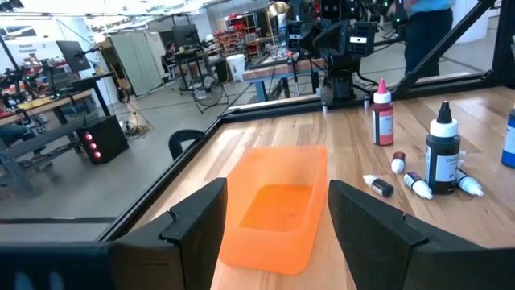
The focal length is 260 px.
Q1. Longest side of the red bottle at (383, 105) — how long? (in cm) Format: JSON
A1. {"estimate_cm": 12}

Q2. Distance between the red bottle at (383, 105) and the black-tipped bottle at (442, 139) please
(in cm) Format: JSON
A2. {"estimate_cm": 16}

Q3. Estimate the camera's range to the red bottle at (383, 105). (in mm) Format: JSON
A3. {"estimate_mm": 452}

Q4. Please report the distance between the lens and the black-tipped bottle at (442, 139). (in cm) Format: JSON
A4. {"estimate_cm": 31}

